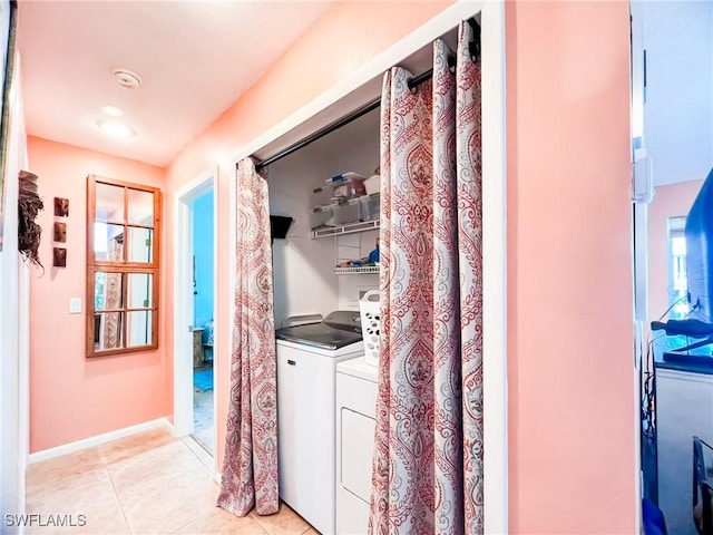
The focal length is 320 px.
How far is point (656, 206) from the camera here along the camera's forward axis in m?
3.30

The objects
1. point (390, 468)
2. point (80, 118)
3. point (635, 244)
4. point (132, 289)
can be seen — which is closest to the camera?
point (635, 244)

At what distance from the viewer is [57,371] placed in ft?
8.29

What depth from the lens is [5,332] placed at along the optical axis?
1240 millimetres

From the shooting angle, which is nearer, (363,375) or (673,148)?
(363,375)

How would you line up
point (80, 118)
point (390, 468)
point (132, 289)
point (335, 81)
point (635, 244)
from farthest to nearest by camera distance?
point (132, 289), point (80, 118), point (335, 81), point (390, 468), point (635, 244)

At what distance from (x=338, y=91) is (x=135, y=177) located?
257 cm

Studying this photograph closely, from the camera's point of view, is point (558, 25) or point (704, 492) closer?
point (558, 25)

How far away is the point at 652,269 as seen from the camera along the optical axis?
3.18 meters

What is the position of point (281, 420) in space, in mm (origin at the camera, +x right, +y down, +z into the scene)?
(-426, 868, 1822)

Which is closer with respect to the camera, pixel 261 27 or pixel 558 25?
pixel 558 25

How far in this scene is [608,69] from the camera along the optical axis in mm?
707

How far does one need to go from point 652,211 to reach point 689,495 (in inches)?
122

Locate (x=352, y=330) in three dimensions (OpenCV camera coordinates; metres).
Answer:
(-0.03, 0.41, 2.10)

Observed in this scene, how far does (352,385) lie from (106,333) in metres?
2.49

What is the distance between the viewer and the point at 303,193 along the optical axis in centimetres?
249

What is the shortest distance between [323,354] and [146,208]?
8.19ft

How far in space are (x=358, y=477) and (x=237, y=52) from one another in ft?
6.90

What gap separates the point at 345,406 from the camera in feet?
4.84

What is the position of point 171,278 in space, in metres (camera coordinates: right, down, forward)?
(-1.67, 0.10, 2.89)

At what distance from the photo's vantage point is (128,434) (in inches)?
111

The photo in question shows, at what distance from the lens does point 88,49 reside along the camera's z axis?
1.58 metres

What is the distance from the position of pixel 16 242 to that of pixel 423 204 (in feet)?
5.83
